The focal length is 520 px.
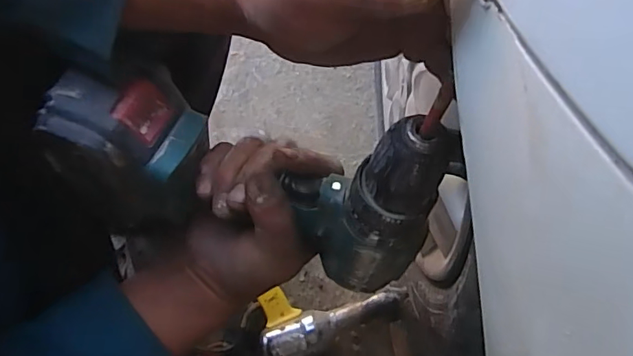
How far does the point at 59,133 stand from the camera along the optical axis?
29.5 centimetres

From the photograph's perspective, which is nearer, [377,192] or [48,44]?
[377,192]

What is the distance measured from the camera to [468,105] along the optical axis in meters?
0.18

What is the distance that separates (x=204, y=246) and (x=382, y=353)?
42.6 cm

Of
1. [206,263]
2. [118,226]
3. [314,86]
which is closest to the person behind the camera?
[206,263]

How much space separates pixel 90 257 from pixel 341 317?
14.24 inches

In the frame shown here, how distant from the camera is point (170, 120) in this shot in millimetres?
332

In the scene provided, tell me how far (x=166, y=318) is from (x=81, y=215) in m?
0.13

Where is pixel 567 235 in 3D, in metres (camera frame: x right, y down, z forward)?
(0.068, 0.016, 0.140)

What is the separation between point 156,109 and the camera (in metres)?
0.33

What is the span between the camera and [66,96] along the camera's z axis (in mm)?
304

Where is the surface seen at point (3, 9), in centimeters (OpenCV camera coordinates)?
(-17.2, -9.3, 28.4)

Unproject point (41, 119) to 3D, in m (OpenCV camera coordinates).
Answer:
(-0.158, -0.034, 0.298)

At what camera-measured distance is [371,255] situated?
30.3 cm

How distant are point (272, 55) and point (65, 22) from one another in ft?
1.97

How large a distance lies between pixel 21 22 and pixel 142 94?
0.07 meters

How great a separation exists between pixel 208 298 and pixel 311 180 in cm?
12.1

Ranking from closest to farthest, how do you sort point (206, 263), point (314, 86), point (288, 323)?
point (206, 263) < point (288, 323) < point (314, 86)

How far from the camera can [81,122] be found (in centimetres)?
29.8

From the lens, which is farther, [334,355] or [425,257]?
[334,355]

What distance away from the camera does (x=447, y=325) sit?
0.44 metres

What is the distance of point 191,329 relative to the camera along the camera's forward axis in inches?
14.31

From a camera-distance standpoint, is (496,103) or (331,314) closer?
(496,103)
